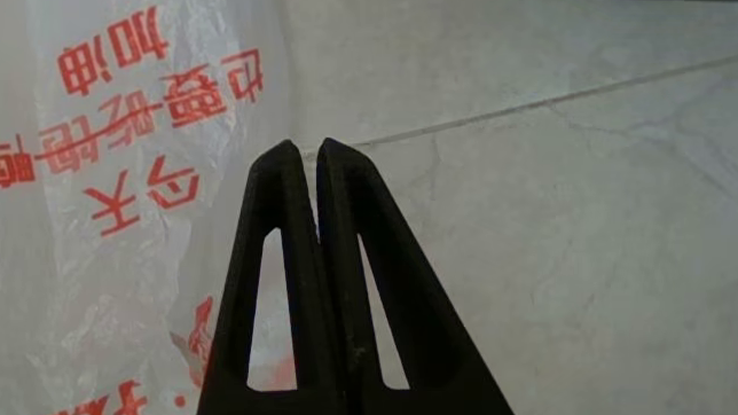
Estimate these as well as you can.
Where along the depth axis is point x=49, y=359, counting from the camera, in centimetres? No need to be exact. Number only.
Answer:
26
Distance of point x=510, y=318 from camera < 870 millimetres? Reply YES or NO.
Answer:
YES.
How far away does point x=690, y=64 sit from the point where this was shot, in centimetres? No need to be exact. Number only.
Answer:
45
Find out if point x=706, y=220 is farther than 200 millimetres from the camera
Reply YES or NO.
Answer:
YES.
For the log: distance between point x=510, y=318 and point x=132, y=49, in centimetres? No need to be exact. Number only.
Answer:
28
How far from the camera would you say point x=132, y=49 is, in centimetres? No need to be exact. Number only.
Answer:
29
